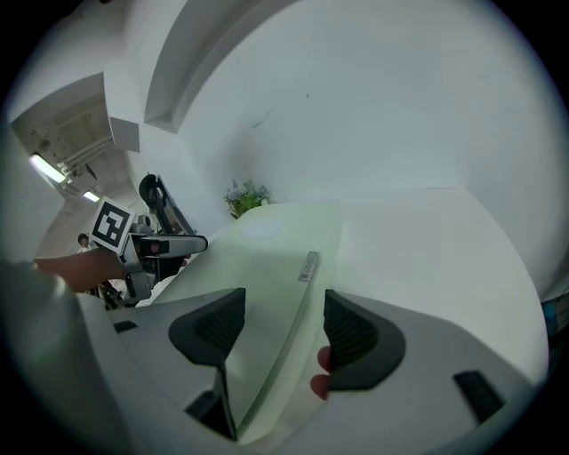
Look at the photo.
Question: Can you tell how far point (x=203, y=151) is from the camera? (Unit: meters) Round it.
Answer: 0.55 m

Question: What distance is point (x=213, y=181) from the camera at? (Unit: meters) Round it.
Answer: 0.65 m

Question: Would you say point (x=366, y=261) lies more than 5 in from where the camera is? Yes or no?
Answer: Yes

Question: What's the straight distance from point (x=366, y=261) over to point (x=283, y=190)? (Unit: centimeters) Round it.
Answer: 35 cm

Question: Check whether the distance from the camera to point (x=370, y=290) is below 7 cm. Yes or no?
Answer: No

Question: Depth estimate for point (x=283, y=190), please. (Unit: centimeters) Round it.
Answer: 47 cm

